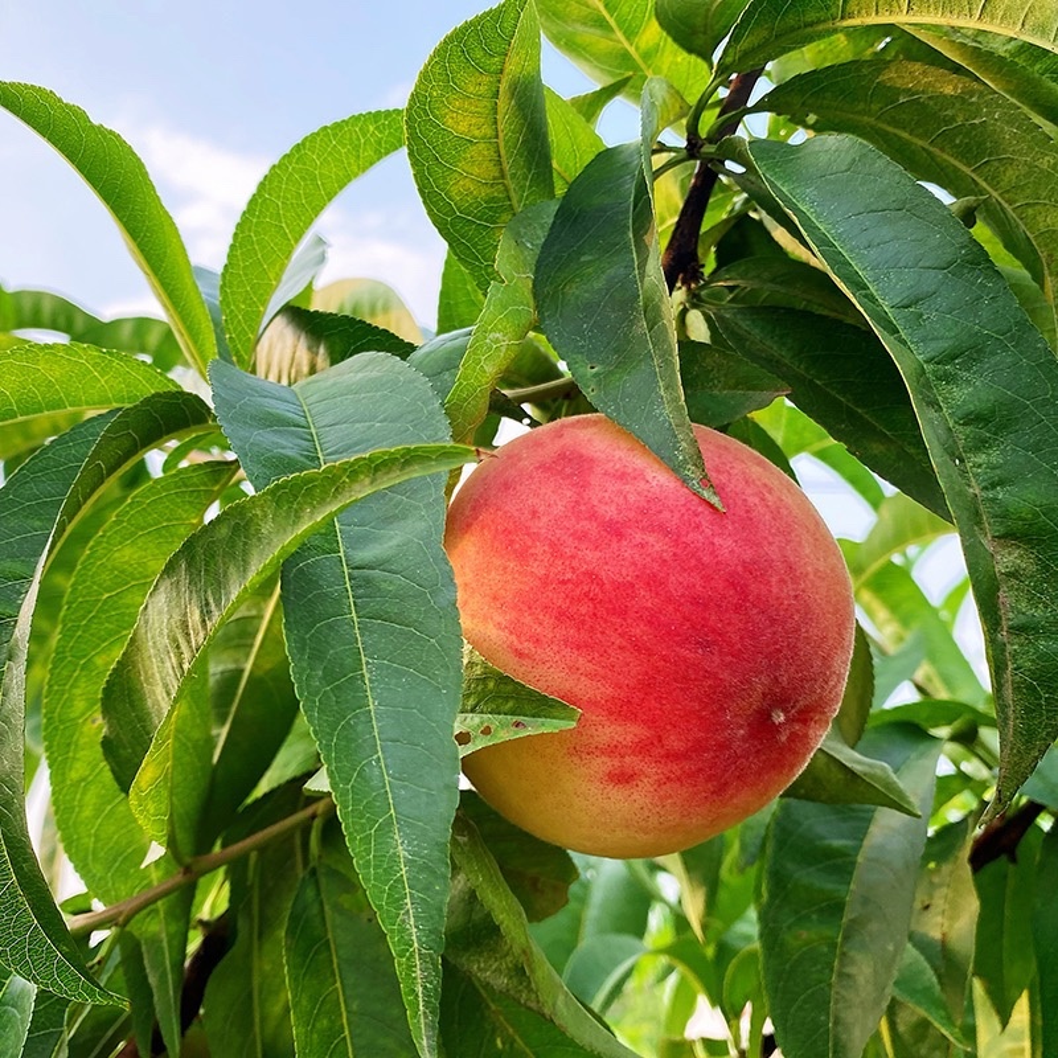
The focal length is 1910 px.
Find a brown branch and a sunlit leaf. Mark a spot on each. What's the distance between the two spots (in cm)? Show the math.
Brown branch: at (193, 872), depth: about 38.9 cm
Sunlit leaf: at (292, 216), depth: about 42.6 cm
Difference in the image plane: about 14.0 cm
Depth difference = 42.6 - 38.9 = 3.7 cm
Straight-line distance = sqrt(difference in the image plane^2 + depth difference^2) = sqrt(14.0^2 + 3.7^2) = 14.5 cm
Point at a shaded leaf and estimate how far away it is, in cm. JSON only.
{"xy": [233, 579], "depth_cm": 29.7}
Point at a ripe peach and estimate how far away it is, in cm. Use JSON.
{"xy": [648, 634], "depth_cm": 32.3}
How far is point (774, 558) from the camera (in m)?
0.333
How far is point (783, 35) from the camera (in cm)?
36.6
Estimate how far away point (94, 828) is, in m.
0.393
